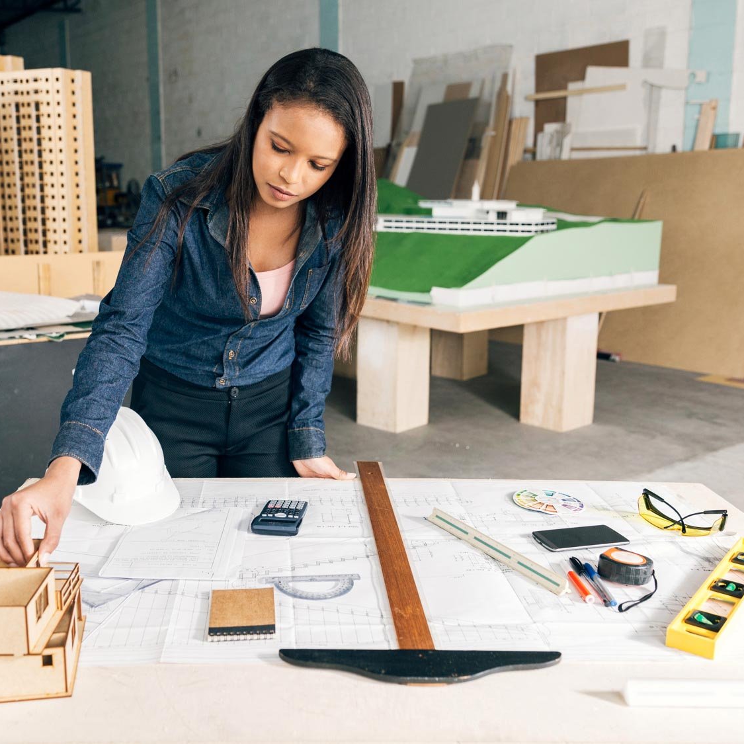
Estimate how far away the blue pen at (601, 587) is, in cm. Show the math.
Edges: (584, 563), (613, 607)
Physical size parallel to the image plane ≈ 6.4 cm
Size in the image = √((613 − 584)² + (607 − 563)²) = 53 px
Focal length ≈ 850 px
Distance = focal length × physical size / size in the image = 850 × 6.4 / 53 = 102.6 cm
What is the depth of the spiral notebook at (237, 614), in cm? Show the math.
Edges: (208, 615), (275, 615)
Physical size parallel to the image plane ≈ 7.5 cm
Size in the image = 275 − 208 = 67 px
Distance = focal length × physical size / size in the image = 850 × 7.5 / 67 = 95.1 cm
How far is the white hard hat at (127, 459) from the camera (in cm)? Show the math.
Edges: (142, 418), (91, 512)
Physical size parallel to the image plane ≈ 15.4 cm
Size in the image = √((142 − 91)² + (512 − 418)²) = 107 px
Distance = focal length × physical size / size in the image = 850 × 15.4 / 107 = 122.3 cm
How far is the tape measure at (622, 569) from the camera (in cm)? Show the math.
Edges: (598, 560), (654, 573)
Physical size parallel to the image plane ≈ 6.9 cm
Size in the image = √((654 − 598)² + (573 − 560)²) = 57 px
Distance = focal length × physical size / size in the image = 850 × 6.9 / 57 = 102.9 cm
